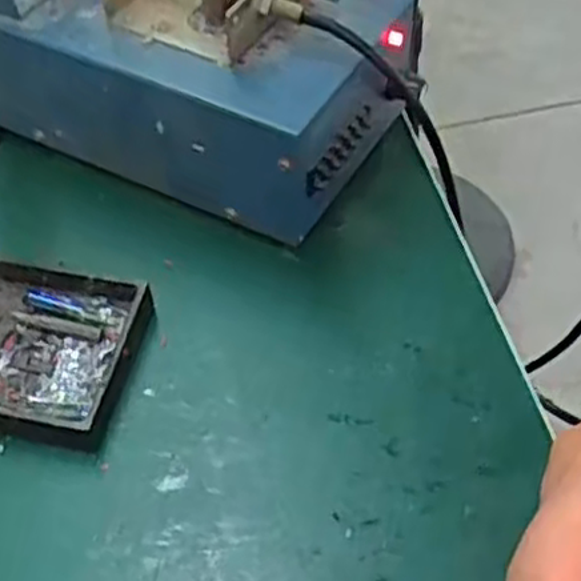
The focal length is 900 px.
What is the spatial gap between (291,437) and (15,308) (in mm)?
133

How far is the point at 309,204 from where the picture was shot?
0.396m

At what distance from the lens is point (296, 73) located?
38.8 cm

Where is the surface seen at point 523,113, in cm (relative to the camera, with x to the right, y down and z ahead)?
(48.2, -36.2, 188.4)

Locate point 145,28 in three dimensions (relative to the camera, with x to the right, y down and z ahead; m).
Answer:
(-0.065, -0.116, 0.413)

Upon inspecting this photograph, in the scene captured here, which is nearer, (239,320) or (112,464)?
(112,464)

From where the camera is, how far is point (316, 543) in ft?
1.050

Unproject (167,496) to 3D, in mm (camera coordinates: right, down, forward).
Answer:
(-46, 78, 334)

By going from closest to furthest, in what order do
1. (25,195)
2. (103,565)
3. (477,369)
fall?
(103,565) < (477,369) < (25,195)

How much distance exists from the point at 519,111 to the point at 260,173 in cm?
161.6

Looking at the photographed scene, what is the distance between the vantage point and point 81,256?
1.370 ft

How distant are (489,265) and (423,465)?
1163 mm

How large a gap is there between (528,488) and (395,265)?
12.7 cm

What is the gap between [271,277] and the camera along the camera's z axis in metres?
0.406

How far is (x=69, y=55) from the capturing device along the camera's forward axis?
406mm

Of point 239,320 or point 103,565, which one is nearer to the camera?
point 103,565

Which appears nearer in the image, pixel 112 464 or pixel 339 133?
pixel 112 464

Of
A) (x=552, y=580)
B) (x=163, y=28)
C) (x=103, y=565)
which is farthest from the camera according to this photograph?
(x=163, y=28)

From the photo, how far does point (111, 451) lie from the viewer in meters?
0.346

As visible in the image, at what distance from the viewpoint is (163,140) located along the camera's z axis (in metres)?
0.410

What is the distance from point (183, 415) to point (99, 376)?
0.037m

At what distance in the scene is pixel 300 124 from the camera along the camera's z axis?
0.366 metres

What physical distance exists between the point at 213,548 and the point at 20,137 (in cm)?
25.2
